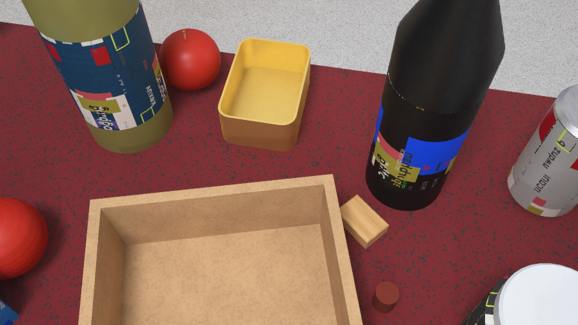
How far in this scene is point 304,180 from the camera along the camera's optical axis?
0.441 m

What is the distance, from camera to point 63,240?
19.42 inches

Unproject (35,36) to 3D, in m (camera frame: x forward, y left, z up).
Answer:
(0.642, 0.307, 0.153)

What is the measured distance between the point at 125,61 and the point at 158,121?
0.095 meters

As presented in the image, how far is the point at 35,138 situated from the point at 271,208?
27.6 cm

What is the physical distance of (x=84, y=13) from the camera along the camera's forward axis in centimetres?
39.7

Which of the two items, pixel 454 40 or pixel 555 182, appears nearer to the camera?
pixel 454 40

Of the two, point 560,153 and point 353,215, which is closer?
point 560,153

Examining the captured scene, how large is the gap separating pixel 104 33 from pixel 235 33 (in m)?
1.293

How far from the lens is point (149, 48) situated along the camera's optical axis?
476 millimetres

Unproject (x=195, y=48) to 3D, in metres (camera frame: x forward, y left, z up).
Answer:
(0.548, 0.096, 0.118)

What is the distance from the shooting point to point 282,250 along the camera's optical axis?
484mm

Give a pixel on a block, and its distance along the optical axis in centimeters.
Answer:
(362, 221), 48.5 centimeters

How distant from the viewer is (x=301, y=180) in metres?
0.441

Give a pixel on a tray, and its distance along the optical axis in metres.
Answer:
(265, 94), 0.586 metres

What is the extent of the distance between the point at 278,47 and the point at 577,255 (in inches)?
14.13

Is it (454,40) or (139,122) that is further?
(139,122)

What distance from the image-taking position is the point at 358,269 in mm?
477

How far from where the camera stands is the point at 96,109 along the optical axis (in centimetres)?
48.9

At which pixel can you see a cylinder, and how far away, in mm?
(385, 297), 438 mm
